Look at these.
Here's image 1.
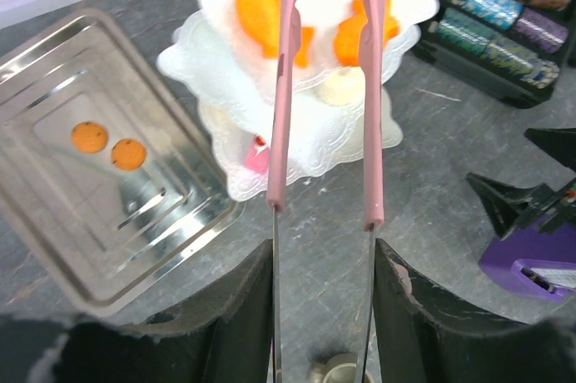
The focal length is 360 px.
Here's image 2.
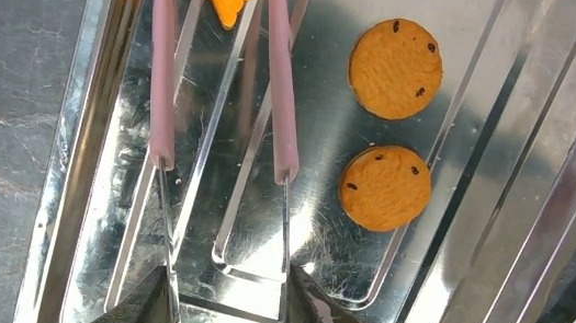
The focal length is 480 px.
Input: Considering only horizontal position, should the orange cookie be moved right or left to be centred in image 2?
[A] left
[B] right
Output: A
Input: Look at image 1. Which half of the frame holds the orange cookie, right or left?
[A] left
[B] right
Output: A
